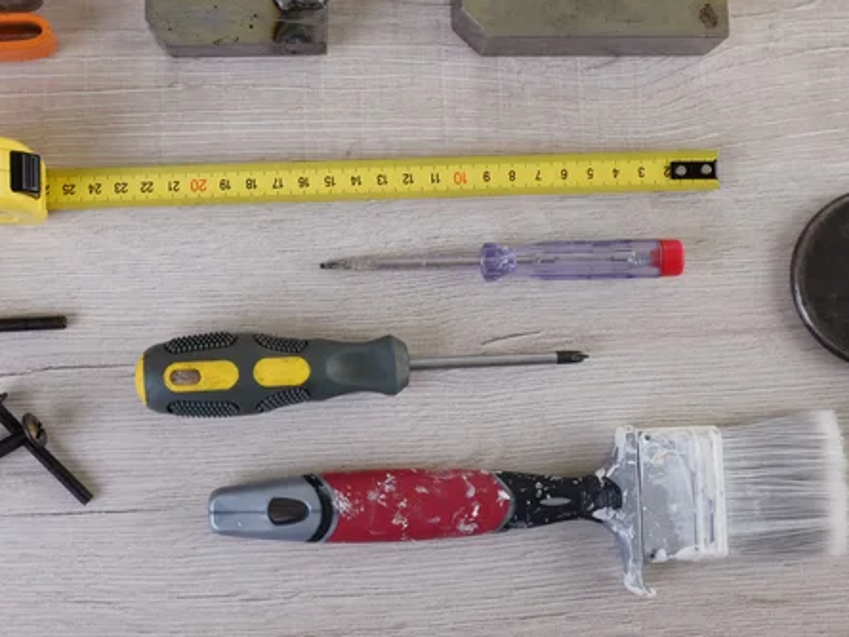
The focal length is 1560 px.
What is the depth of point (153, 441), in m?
0.606
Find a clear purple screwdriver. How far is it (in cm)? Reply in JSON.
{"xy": [546, 260], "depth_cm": 61.2}
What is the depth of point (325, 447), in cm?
60.6
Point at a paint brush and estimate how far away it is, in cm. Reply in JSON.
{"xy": [626, 498], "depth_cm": 58.7}
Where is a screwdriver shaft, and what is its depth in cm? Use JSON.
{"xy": [496, 361], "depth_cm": 60.8}
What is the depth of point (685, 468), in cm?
58.7
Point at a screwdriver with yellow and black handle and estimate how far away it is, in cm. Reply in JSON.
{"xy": [285, 370], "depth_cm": 58.2}
